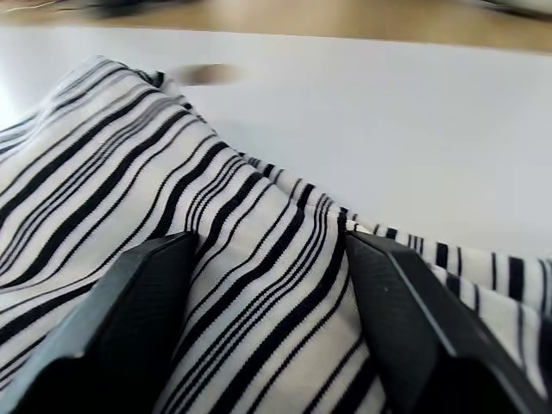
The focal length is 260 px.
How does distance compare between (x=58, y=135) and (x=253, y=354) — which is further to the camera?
(x=58, y=135)

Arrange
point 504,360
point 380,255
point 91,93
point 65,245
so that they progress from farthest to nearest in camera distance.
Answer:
point 91,93 → point 65,245 → point 380,255 → point 504,360

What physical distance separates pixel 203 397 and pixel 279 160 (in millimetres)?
98

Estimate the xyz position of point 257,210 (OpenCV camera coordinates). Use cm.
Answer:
(-0.6, -0.5, 10.3)

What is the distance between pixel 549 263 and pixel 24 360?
0.554 ft

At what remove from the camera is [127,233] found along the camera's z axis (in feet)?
0.321

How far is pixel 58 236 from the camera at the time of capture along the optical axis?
0.097 meters

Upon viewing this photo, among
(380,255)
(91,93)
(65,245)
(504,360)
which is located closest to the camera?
(504,360)

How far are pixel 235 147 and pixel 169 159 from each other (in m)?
0.033

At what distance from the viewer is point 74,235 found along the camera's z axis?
0.320ft

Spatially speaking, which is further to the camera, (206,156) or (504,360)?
(206,156)

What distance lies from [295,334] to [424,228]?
67mm

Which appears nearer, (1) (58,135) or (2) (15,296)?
(2) (15,296)

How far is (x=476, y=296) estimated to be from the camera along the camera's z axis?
0.272 ft

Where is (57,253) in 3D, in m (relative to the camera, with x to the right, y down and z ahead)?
(-0.077, 0.011, 0.093)

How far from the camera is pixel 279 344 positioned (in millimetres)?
77

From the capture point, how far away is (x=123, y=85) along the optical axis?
5.05 inches

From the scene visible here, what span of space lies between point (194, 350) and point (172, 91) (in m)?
0.127

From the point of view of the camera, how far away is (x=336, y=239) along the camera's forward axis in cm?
9.9

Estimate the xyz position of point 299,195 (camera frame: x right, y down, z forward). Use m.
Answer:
(0.011, -0.012, 0.114)

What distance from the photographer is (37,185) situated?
106 millimetres

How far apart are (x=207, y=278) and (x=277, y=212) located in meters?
0.036

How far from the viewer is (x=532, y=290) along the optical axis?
83 mm
